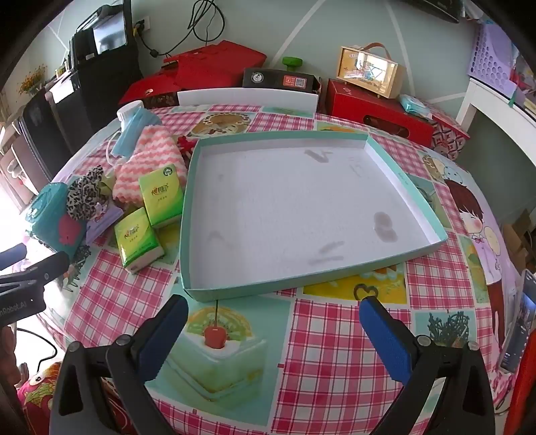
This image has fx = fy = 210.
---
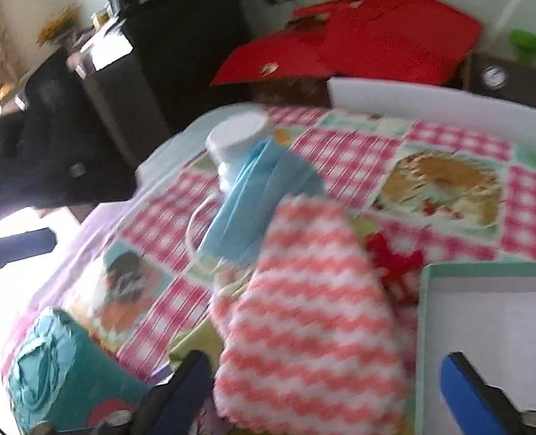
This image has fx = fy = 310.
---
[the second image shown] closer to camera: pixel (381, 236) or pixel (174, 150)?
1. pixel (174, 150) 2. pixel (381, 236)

2

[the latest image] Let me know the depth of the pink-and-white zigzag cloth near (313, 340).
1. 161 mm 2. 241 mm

1

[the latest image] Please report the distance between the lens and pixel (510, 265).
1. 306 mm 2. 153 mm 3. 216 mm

2

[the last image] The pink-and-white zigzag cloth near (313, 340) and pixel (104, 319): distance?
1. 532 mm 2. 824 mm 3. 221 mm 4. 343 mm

3

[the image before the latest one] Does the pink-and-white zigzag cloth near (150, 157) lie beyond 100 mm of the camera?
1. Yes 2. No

1

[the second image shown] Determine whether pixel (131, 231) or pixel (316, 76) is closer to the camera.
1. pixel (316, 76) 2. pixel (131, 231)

2

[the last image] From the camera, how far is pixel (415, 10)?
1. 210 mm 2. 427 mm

2

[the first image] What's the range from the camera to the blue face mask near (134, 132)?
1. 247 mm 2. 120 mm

1

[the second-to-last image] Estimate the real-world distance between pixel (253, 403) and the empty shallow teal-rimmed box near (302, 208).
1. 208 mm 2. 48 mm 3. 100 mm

1

